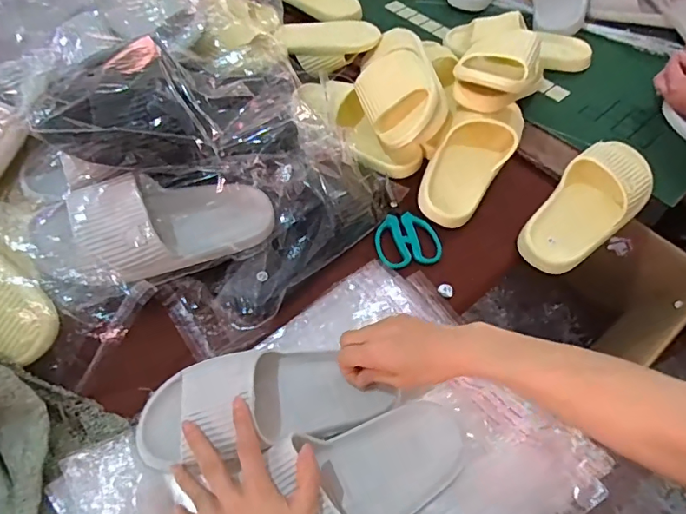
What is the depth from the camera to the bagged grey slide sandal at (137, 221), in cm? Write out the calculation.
Edge pixels: (44, 263), (268, 197)
Real size across the line of sight ~ 26.6 cm
Size in pixels = sqrt((268 - 44)**2 + (263 - 197)**2) = 234 px
Focal length ~ 500 px
Distance = focal length * real size / size in pixels = 500 * 26.6 / 234 = 56.8 cm
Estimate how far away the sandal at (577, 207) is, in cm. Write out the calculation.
Edge pixels: (638, 152), (528, 263)
Real size across the line of sight ~ 20.8 cm
Size in pixels = sqrt((638 - 528)**2 + (263 - 152)**2) = 156 px
Distance = focal length * real size / size in pixels = 500 * 20.8 / 156 = 66.7 cm
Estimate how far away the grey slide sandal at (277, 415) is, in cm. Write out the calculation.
Edge pixels: (137, 450), (395, 393)
Real size across the line of sight ~ 26.7 cm
Size in pixels = sqrt((395 - 137)**2 + (450 - 393)**2) = 264 px
Distance = focal length * real size / size in pixels = 500 * 26.7 / 264 = 50.6 cm
